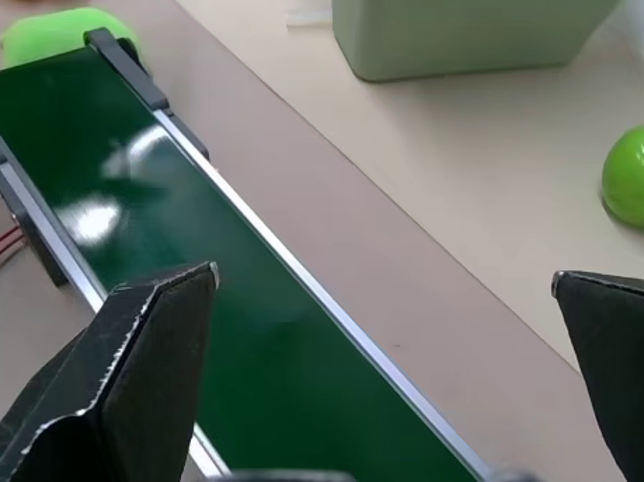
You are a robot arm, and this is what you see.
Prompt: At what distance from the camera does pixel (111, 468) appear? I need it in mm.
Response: 61

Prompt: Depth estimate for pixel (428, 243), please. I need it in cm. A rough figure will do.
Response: 39

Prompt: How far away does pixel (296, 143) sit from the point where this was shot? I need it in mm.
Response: 434

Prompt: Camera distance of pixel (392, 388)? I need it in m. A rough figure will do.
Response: 0.24

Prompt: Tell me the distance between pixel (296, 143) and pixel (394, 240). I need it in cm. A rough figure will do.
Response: 11

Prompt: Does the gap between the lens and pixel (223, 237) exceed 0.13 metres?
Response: yes

